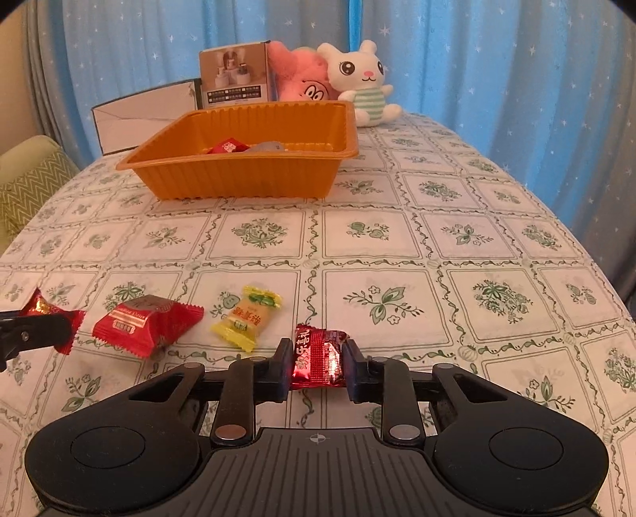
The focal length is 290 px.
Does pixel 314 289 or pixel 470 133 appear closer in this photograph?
pixel 314 289

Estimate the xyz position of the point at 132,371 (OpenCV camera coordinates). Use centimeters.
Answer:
(-12.4, 6.4, 16.3)

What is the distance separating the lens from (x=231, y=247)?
255 millimetres

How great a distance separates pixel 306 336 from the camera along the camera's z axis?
14.6 centimetres

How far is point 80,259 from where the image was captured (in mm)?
253

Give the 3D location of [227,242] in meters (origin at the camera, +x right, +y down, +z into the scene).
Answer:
(-0.081, -0.030, 0.261)

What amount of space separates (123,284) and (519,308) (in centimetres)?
33.3

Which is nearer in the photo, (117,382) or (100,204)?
(117,382)

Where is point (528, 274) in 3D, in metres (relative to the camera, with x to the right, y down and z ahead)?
(0.191, -0.001, 0.220)

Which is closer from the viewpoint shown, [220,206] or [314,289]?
[314,289]

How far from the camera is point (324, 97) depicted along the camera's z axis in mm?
509

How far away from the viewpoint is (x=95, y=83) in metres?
0.783

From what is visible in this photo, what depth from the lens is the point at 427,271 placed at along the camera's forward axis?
22.8 cm

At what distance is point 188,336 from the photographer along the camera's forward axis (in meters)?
0.186

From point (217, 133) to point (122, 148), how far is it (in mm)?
298

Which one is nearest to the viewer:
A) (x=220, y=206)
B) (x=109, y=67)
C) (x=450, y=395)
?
(x=450, y=395)

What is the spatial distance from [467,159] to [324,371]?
16.78 inches

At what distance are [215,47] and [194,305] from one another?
919mm

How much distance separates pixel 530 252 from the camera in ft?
0.794

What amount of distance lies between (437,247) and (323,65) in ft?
1.511

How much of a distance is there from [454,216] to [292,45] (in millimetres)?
692

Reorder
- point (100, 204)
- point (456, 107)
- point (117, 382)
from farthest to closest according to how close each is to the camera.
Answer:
point (456, 107) > point (100, 204) > point (117, 382)

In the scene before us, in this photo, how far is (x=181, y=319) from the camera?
0.589 ft
